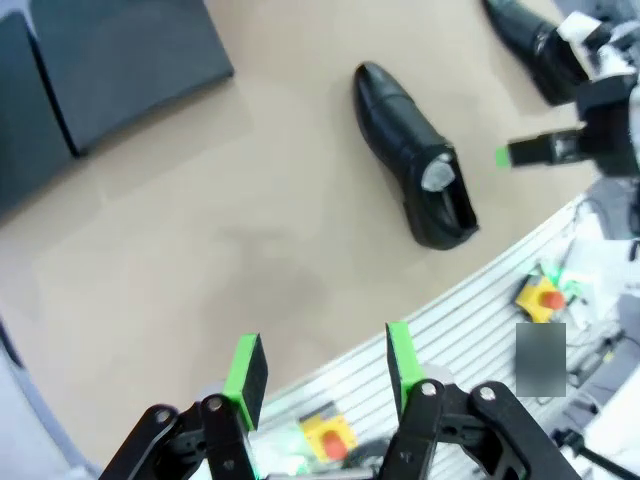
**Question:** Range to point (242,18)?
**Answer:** ~447 mm

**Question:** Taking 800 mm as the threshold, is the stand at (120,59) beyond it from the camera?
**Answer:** no

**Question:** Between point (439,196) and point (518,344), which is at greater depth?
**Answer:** point (518,344)

